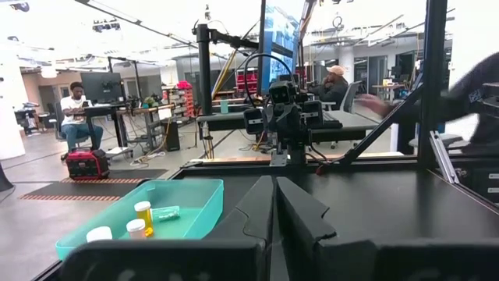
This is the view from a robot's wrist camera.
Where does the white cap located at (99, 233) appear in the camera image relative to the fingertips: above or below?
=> The white cap located at (99, 233) appears below the fingertips in the camera image.
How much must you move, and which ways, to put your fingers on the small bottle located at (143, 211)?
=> About 0.201 m left, 0.208 m down and 0.275 m forward.
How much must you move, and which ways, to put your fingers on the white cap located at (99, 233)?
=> About 0.243 m left, 0.205 m down and 0.214 m forward.
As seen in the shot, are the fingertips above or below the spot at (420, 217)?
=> The fingertips appear above the spot at (420, 217) in the shot.
